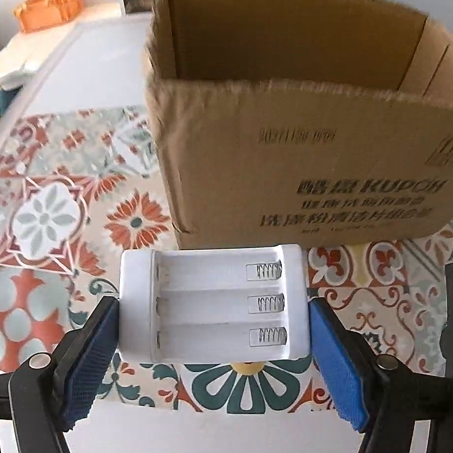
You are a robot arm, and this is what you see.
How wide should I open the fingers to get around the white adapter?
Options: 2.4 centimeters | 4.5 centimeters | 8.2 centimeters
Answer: 4.5 centimeters
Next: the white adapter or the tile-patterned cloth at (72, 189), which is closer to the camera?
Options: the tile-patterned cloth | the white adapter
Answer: the white adapter
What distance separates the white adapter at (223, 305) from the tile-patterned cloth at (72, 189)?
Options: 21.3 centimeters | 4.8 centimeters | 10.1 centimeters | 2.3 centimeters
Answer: 21.3 centimeters
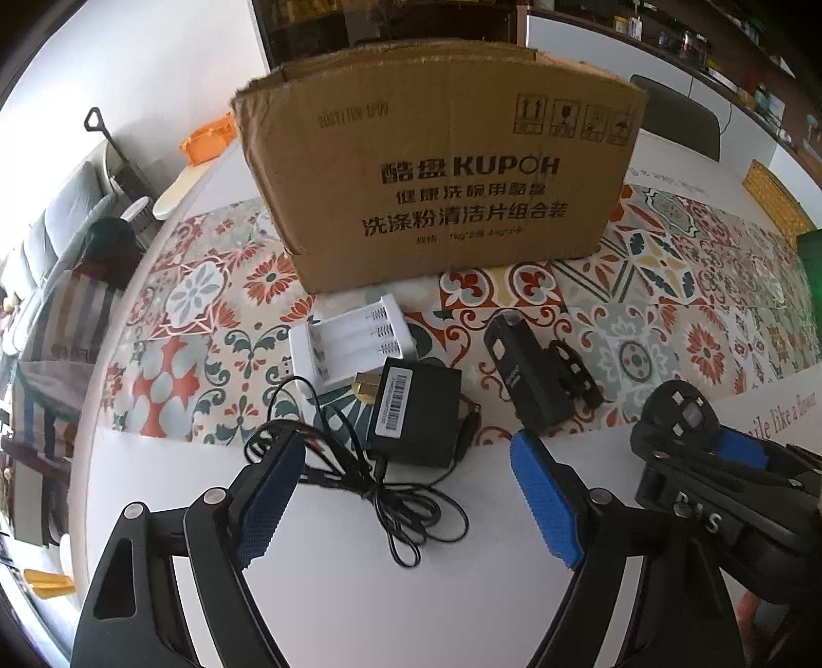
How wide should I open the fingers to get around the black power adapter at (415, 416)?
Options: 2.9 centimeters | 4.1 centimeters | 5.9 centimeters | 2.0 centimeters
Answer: 4.1 centimeters
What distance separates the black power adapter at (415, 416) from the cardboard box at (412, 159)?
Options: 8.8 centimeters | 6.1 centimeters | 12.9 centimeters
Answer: 12.9 centimeters
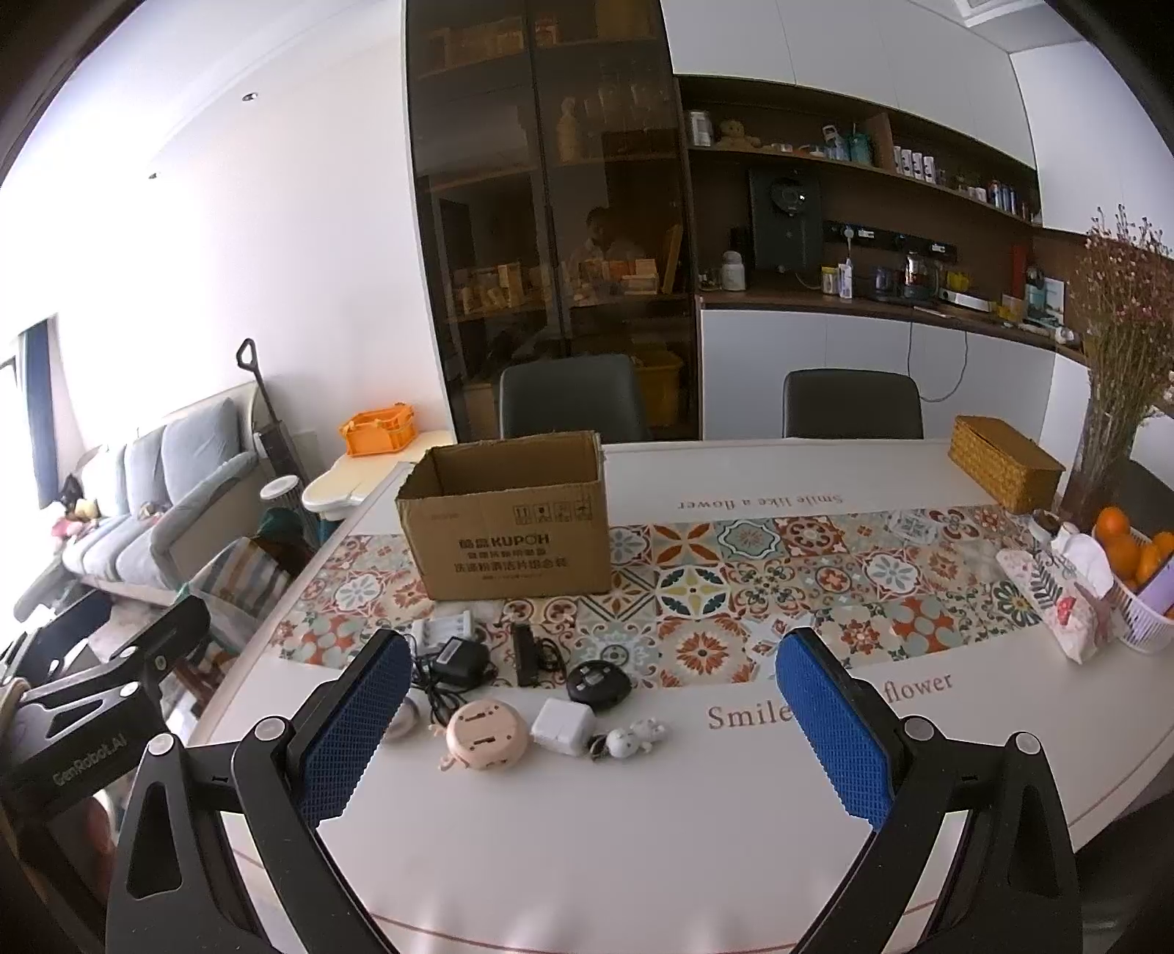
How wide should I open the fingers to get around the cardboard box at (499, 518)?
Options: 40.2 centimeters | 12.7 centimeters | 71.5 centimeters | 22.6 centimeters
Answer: 22.6 centimeters
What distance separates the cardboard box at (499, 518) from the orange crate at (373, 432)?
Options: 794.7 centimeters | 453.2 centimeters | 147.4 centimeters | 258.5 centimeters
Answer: 147.4 centimeters
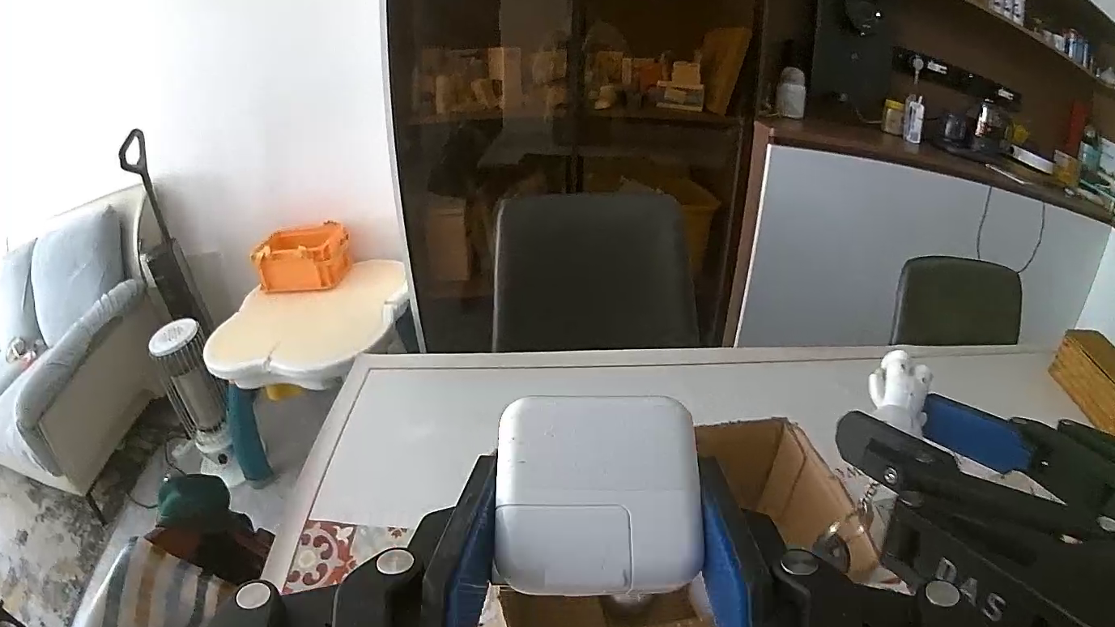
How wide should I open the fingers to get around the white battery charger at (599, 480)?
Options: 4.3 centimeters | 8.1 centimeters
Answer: 4.3 centimeters
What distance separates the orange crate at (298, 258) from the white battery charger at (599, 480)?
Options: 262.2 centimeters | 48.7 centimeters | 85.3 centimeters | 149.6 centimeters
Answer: 149.6 centimeters
